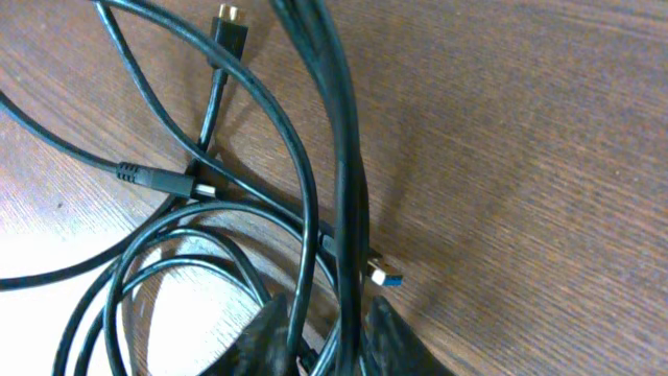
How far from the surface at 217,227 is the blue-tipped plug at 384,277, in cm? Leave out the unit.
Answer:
8.9
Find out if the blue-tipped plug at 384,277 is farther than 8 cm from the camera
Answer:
Yes
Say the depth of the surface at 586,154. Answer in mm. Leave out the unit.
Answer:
117
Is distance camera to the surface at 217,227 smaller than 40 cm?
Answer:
Yes
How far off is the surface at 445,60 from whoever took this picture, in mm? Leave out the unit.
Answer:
144
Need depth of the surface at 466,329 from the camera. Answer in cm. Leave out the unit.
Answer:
11.8
